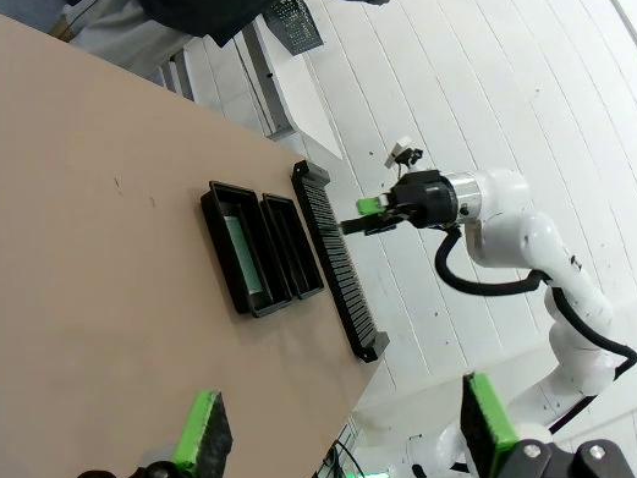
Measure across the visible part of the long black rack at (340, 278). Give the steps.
Actual span ≈ 47.6 cm
Edges: (303, 161), (375, 360)
Span in pixels = √((375 - 303)² + (360 - 161)²) = 212 px
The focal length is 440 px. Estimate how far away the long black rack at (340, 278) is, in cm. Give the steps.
Depth = focal length · actual span / span in pixels = 440 · 47.6 / 212 = 98.8 cm
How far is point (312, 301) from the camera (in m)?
0.835
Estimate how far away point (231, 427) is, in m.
0.449
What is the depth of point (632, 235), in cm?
188.1
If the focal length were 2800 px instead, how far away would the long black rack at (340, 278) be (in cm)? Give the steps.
Depth = focal length · actual span / span in pixels = 2800 · 47.6 / 212 = 628.7 cm
